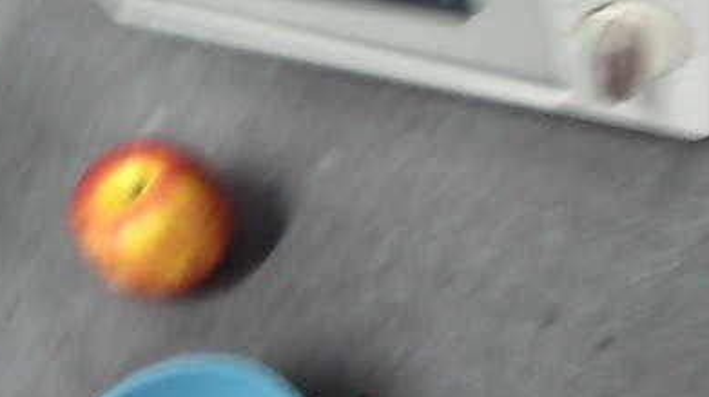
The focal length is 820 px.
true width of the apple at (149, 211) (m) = 0.076
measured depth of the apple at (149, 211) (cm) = 36.4
